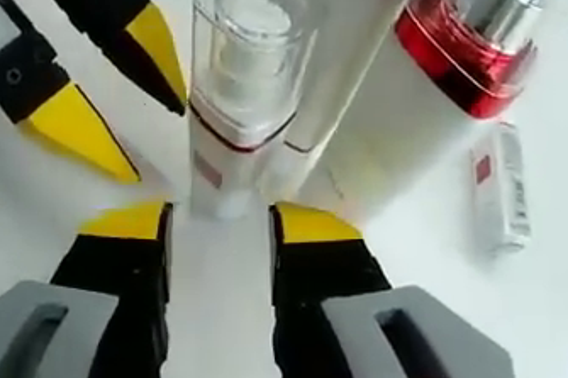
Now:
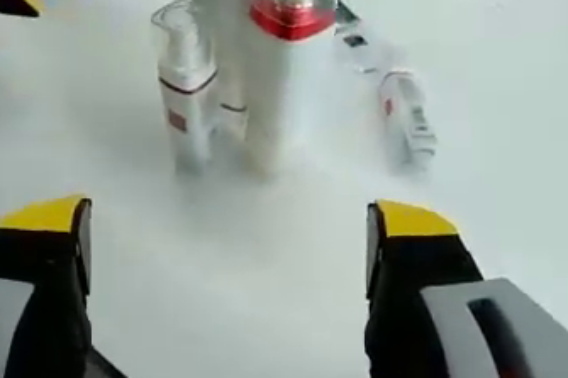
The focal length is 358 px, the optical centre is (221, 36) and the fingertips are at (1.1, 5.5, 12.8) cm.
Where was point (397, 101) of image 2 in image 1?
[497, 167]
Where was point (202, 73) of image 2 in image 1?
[272, 120]
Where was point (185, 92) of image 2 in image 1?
[236, 148]
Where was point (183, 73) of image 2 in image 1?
[241, 118]
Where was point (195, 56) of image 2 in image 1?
[270, 91]
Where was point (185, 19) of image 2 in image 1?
[271, 22]
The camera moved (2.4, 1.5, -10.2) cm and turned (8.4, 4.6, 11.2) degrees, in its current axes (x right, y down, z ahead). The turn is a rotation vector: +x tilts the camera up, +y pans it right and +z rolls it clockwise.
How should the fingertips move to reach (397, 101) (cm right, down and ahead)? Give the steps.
In image 1: (497, 167)
Lens distortion: too large to triangulate
Depth by eye ≈ 25.6 cm
Right of the camera ≈ 13.9 cm
Down from the camera ≈ 5.1 cm
From the fingertips = (right, down, depth) - fingertips = (13.9, 5.1, 25.6) - (1.1, 5.5, 12.8) = (12.8, -0.4, 12.8) cm
Would closing now pinch that exact spot? no
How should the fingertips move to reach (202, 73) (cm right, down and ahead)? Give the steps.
In image 1: (272, 120)
Lens distortion: small
Corrected for the turn = (272, 120) rotated by (-8.4, -4.6, -11.2) degrees = (266, 167)
Shift in y = 167 - 73 = 94 px
Pixels from centre = 167 - 36 = 131 px
Depth = (focal length · move down - pixels from centre · move ahead) / shift = (358 · 1.5 - 131 · (-10.2)) / 94 = (537 - (-1336.2)) / 94 = 1873.2 / 94 = 19.9 cm
Right of the camera = (x - centre x) · depth / focal length = (202 - 221) · 19.9 / 358 = -1.1 cm
Down from the camera = (y - centre y) · depth / focal length = (73 - 36) · 19.9 / 358 = 2.1 cm
From the fingertips = (right, down, depth) - fingertips = (-1.1, 2.1, 19.9) - (1.1, 5.5, 12.8) = (-2.2, -3.4, 7.1) cm
Would closing now pinch that exact spot? no
